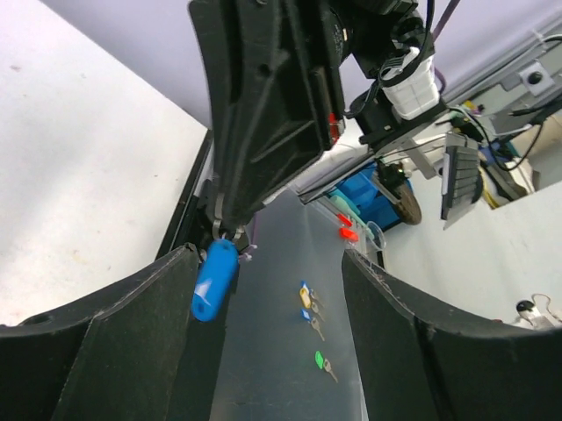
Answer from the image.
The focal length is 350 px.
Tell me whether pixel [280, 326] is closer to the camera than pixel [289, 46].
no
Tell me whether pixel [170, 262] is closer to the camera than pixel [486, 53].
yes
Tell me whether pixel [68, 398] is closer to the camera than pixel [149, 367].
yes
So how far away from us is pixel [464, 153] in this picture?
72cm
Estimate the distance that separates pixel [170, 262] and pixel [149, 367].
3cm
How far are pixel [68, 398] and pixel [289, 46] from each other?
17cm
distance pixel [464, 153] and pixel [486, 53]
19cm
